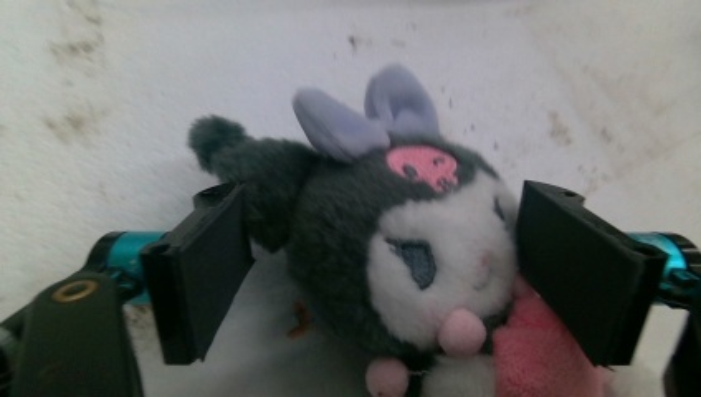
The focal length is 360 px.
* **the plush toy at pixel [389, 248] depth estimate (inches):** 3.3
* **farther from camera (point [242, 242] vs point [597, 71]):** point [597, 71]
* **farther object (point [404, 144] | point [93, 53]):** point [93, 53]
